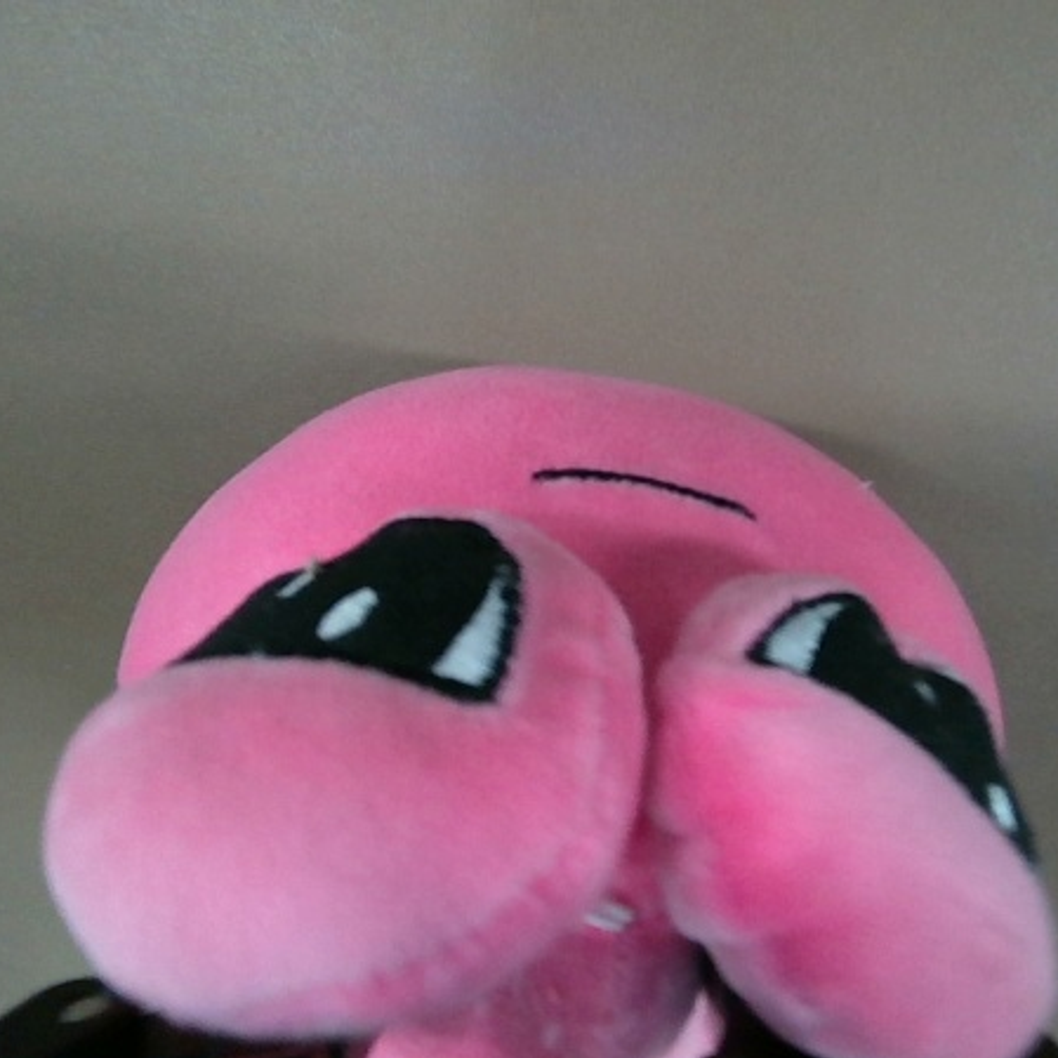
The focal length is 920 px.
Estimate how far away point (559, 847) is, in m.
0.104
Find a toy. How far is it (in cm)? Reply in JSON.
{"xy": [547, 693], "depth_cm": 11.2}
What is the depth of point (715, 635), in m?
0.132
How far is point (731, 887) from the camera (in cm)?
10.9
